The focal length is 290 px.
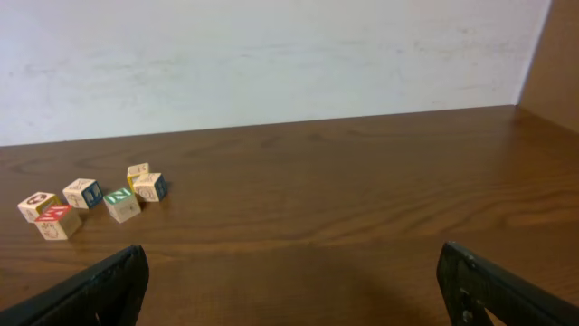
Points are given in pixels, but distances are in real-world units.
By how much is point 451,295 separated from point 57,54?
2.225 feet

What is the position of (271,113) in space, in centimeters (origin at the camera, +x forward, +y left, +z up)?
(60.7, 3.1, 9.9)

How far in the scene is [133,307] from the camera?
0.087 m

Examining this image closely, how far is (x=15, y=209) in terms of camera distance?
0.412m

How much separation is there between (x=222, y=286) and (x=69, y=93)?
1.693 ft

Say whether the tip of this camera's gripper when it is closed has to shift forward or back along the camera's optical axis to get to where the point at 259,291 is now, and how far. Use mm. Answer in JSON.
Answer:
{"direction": "forward", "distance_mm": 183}

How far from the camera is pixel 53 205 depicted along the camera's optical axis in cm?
37.9

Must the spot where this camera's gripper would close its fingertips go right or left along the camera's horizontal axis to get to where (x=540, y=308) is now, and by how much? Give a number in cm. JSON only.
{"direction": "right", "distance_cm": 5.1}

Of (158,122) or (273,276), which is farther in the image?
(158,122)

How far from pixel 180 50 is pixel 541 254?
591mm

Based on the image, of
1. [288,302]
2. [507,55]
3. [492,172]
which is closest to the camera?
[288,302]

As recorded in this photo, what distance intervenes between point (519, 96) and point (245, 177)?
617 mm

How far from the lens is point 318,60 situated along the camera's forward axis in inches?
22.03

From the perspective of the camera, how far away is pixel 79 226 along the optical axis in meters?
0.370

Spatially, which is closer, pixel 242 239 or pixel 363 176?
pixel 242 239

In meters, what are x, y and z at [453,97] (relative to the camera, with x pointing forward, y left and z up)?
(0.620, -0.355, 0.137)

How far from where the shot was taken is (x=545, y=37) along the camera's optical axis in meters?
0.558

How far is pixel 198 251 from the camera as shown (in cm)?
32.5

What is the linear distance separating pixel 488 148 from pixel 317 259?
37.4cm

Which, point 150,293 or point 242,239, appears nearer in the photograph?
point 150,293

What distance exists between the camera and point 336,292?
271 millimetres

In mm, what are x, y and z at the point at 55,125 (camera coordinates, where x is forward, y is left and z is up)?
(590, 469, 74)

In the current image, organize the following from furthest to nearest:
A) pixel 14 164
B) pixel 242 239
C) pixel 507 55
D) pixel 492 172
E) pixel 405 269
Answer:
pixel 507 55 > pixel 14 164 > pixel 492 172 > pixel 242 239 > pixel 405 269

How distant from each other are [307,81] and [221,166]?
24.2cm

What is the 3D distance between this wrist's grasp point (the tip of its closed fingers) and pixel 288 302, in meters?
0.195

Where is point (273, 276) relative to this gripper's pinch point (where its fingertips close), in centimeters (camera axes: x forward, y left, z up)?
(19.6, 1.3, -7.9)

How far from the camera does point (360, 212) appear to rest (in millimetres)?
364
